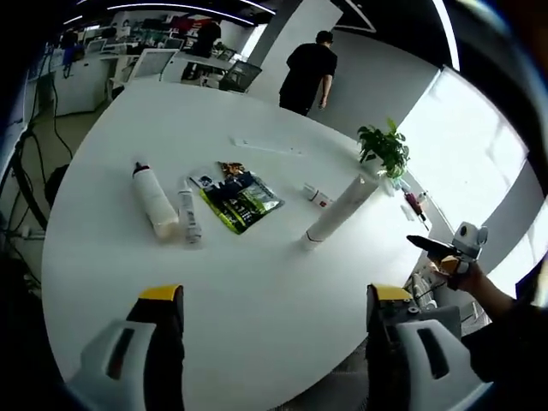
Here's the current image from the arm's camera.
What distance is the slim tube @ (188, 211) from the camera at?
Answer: The picture puts the slim tube @ (188, 211) at a depth of 25.1 cm.
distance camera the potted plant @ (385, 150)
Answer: The distance between the lens and the potted plant @ (385, 150) is 88.0 cm.
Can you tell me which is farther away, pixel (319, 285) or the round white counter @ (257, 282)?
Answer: Of the two, pixel (319, 285) and the round white counter @ (257, 282), the farther is pixel (319, 285).
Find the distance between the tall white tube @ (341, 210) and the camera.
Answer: The distance between the camera and the tall white tube @ (341, 210) comes out to 27.6 cm.
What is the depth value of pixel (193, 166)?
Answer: Seen from the camera, pixel (193, 166) lies at a depth of 35.6 cm.
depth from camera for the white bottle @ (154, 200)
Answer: The white bottle @ (154, 200) is at a depth of 22.3 cm.
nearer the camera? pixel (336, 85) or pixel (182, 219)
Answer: Of pixel (336, 85) and pixel (182, 219), the shallower in depth is pixel (182, 219).
